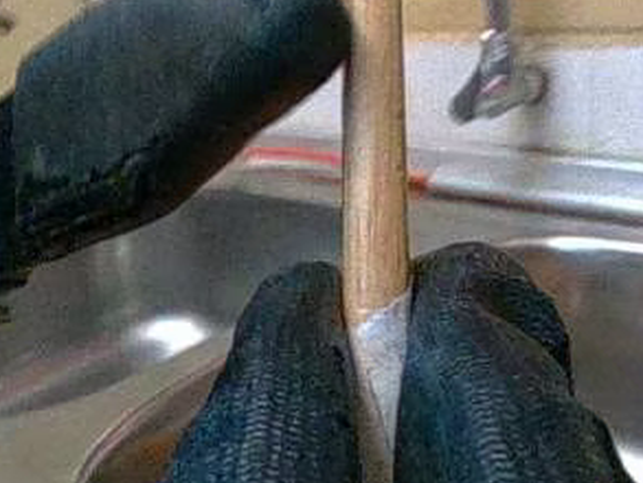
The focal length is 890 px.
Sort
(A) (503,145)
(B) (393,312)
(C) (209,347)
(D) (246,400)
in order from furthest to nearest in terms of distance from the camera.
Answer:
(A) (503,145) > (C) (209,347) > (B) (393,312) > (D) (246,400)

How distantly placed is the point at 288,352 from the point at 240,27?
43 millimetres

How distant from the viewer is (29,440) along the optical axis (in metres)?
0.400

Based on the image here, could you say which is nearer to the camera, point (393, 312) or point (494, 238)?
point (393, 312)

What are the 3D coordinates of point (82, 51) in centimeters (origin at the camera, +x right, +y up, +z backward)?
(-3.2, 2.6, -11.7)

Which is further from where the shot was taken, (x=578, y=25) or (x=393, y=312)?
(x=578, y=25)

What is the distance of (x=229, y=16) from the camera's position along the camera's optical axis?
0.339 feet

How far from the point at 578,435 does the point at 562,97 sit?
60.4 centimetres

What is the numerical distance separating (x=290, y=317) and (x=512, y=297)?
25mm

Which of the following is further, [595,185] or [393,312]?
[595,185]

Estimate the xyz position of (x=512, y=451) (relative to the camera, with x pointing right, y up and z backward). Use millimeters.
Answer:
(14, -15, -65)

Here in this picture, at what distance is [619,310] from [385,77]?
0.464 meters

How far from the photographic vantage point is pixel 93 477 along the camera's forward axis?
380mm

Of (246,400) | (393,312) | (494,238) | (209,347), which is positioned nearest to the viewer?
(246,400)

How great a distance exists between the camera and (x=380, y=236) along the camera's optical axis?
99 millimetres

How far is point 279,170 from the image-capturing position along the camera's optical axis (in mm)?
777

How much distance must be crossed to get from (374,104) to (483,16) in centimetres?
59.9

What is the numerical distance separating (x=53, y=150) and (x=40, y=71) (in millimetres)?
13

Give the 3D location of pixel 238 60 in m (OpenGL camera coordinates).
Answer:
(-0.010, 0.021, -0.103)

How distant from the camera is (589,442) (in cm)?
6.7

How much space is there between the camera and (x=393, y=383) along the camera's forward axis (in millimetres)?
86

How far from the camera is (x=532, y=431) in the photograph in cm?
6.7

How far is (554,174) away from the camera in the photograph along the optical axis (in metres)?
0.634
